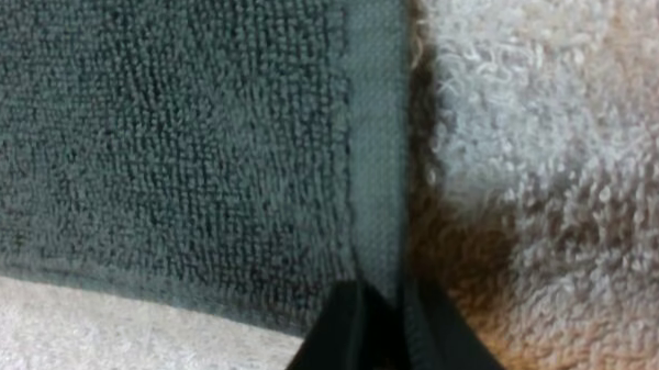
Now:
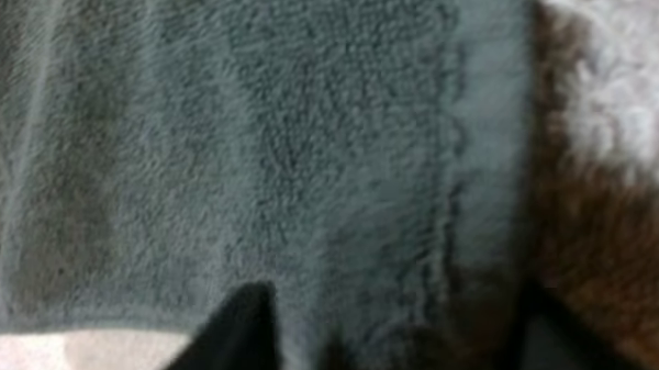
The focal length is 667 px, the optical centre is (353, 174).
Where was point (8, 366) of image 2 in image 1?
out of view
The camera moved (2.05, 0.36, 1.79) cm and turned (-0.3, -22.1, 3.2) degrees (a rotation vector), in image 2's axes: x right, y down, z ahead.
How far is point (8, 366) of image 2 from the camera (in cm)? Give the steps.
Match in image 1: out of view, so can't triangulate
Estimated depth ≈ 36.9 cm
